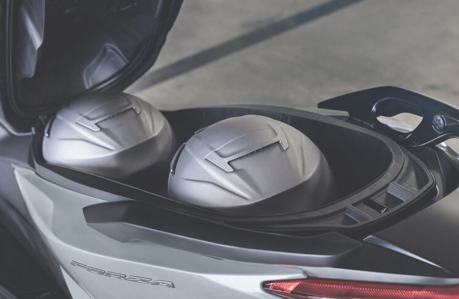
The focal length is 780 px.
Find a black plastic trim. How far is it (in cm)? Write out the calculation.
Location: (213, 235)
Opposite edges: (85, 217), (354, 251)
Size in pixels = sqrt((354 - 85)^2 + (251 - 217)^2) = 271 px
Actual size: about 41.3 cm
Distance = focal length * actual size / size in pixels = 780 * 41.3 / 271 = 118.9 cm
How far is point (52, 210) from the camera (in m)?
1.450
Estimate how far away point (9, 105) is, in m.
1.603
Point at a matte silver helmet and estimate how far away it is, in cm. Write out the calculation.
Location: (249, 166)
Opposite edges: (171, 164), (329, 167)
Size in pixels = sqrt((329 - 171)^2 + (167 - 164)^2) = 158 px
Actual size: about 27.2 cm
Distance = focal length * actual size / size in pixels = 780 * 27.2 / 158 = 134.3 cm
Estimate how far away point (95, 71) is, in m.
1.756
